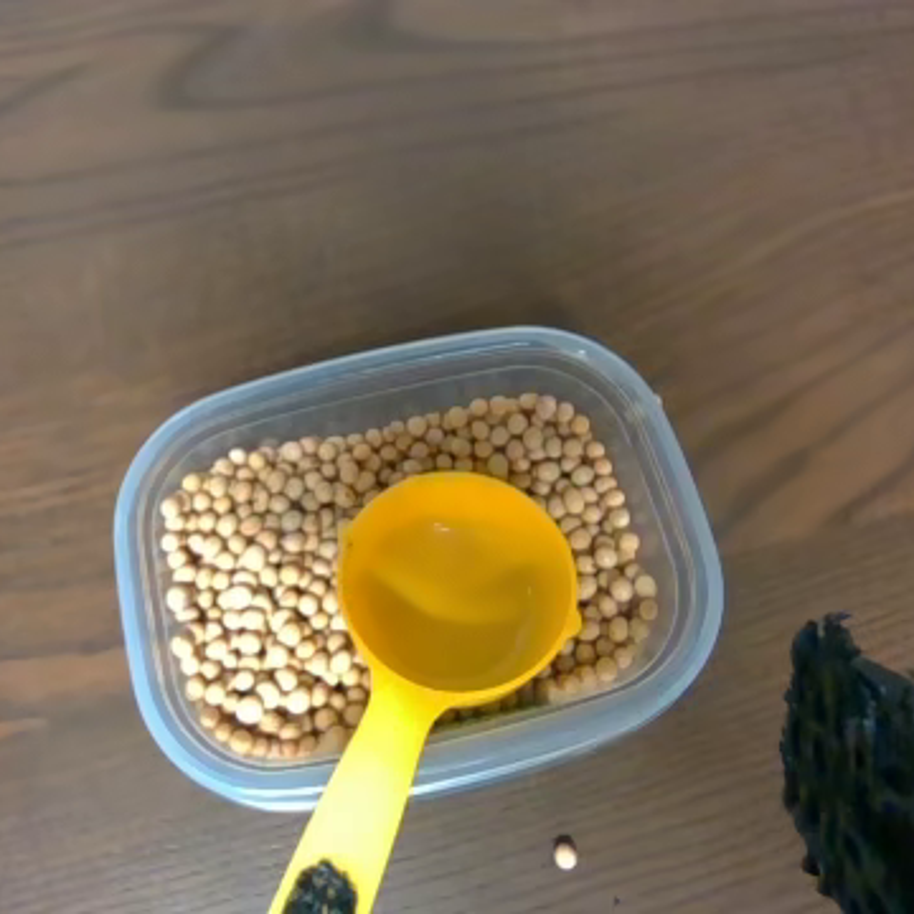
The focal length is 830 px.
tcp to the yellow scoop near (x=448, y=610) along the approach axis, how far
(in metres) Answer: 0.119 m
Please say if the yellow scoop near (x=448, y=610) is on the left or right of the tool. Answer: right
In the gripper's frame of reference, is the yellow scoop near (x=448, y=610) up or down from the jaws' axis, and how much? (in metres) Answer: 0.064 m down
